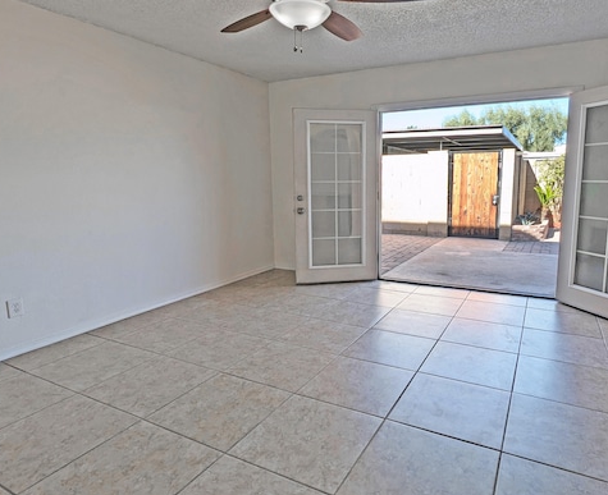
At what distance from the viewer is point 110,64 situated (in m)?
3.22

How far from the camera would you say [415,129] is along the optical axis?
8.32 meters

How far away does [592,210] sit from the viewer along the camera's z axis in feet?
12.8

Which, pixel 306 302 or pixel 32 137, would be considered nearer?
pixel 32 137

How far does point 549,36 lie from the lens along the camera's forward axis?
3.68 m

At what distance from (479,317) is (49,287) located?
11.5ft

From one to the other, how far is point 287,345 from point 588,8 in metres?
3.26

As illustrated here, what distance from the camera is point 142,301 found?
3758 mm

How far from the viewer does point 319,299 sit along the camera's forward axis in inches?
166

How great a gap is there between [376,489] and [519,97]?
12.7 ft

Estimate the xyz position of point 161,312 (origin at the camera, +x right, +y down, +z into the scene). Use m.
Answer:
(-1.33, 0.60, 3.78)

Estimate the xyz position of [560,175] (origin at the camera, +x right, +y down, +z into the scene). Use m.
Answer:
(5.74, -1.66, 9.87)

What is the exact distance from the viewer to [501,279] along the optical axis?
531 cm

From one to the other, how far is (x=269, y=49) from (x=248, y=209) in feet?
6.27

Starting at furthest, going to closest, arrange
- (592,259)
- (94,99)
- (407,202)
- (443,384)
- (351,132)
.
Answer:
1. (407,202)
2. (351,132)
3. (592,259)
4. (94,99)
5. (443,384)

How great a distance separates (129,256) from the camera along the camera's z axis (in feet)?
11.8

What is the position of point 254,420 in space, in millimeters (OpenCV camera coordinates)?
(-266, 881, 2176)

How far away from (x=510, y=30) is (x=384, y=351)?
2.81m

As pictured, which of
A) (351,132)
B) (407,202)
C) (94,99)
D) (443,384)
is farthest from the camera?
(407,202)

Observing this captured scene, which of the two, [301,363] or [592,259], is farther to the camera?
[592,259]

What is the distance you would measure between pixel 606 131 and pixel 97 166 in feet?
14.1

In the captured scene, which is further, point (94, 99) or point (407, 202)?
point (407, 202)

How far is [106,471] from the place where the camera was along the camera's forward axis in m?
1.77
